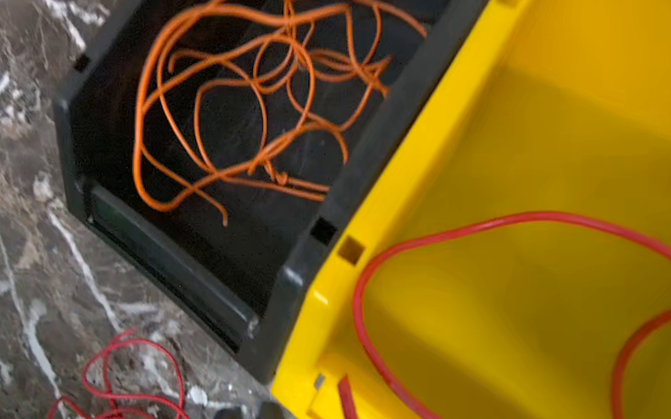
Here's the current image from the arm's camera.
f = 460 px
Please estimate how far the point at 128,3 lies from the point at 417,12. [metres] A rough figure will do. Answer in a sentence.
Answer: The direct distance between the point at 128,3 and the point at 417,12 works out to 0.14 m.
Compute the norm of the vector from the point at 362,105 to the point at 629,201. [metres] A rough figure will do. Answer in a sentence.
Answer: The distance separating the point at 362,105 and the point at 629,201 is roughly 0.11 m.
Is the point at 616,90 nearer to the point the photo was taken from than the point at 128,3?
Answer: no
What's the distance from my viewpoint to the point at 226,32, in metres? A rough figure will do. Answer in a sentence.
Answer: Judging by eye, the point at 226,32 is 0.22 m from the camera.
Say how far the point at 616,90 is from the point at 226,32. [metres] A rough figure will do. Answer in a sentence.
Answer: The direct distance between the point at 616,90 and the point at 226,32 works out to 0.17 m.
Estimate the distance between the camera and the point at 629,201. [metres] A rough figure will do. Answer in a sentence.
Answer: Judging by eye, the point at 629,201 is 0.21 m from the camera.
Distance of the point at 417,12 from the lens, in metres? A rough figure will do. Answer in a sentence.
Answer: From where the picture was taken, the point at 417,12 is about 0.23 m away.
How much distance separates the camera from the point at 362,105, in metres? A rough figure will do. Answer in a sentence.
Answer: Judging by eye, the point at 362,105 is 0.23 m from the camera.
